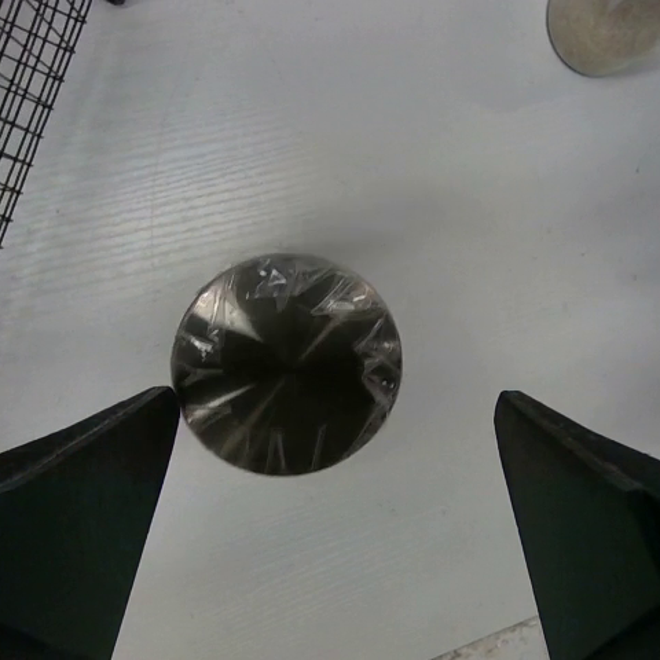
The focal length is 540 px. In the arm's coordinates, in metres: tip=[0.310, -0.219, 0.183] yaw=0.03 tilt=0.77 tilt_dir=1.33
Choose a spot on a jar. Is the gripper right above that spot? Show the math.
Jar: at (598, 35)
Going straight down, the gripper lands at: (329, 392)
Gap right in the picture ≈ 0.165 m
Gap up in the picture ≈ 0.156 m
Picture right, in the arm's axes = (cos(yaw), sin(yaw)) = (cos(0.03), sin(0.03)) = (1.000, 0.030)
Picture up, in the arm's axes = (-sin(yaw), cos(yaw)) = (-0.030, 1.000)
Move = gap right × picture right + gap up × picture up = 0.165 × (1.000, 0.030) + 0.156 × (-0.030, 1.000) = (0.160, 0.161) m
Goal = tip + move = (0.310, -0.219) + (0.160, 0.161) = (0.470, -0.058) m
Length of the move = √(0.160² + 0.161²) = 0.227 m
Lined up (within 0.02 m)? 0.227 ≥ 0.02, so no
